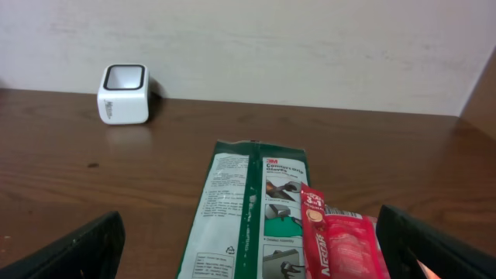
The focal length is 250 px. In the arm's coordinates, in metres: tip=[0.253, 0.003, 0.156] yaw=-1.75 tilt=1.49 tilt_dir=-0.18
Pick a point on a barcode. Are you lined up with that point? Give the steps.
Barcode: at (331, 211)
Going straight down, the gripper lands: below the picture
Gap right in the picture: about 0.101 m
Gap up in the picture: about 0.141 m
Picture right, in the arm's axes = (cos(yaw), sin(yaw)) = (cos(-1.75), sin(-1.75)) = (-0.178, -0.984)
Picture up, in the arm's axes = (-sin(yaw), cos(yaw)) = (0.984, -0.178)
Move = gap right * picture right + gap up * picture up = 0.101 * (-0.178, -0.984) + 0.141 * (0.984, -0.178) = (0.121, -0.124) m
New position = tip + move = (0.253, 0.003) + (0.121, -0.124) = (0.374, -0.121) m
Distance to move = sqrt(0.121^2 + (-0.124)^2) = 0.173 m
Lined up (within 0.02 m)? 0.173 >= 0.02, so no
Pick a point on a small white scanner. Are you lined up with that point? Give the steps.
Small white scanner: at (122, 97)
Going straight down, the gripper lands: below the picture
Gap right in the picture: about -0.223 m
Gap up in the picture: about 0.367 m
Picture right, in the arm's axes = (cos(yaw), sin(yaw)) = (cos(-1.75), sin(-1.75)) = (-0.178, -0.984)
Picture up, in the arm's axes = (-sin(yaw), cos(yaw)) = (0.984, -0.178)
Move = gap right * picture right + gap up * picture up = -0.223 * (-0.178, -0.984) + 0.367 * (0.984, -0.178) = (0.401, 0.154) m
New position = tip + move = (0.253, 0.003) + (0.401, 0.154) = (0.654, 0.157) m
Distance to move = sqrt(0.401^2 + 0.154^2) = 0.430 m
Lined up (within 0.02 m)? 0.430 >= 0.02, so no
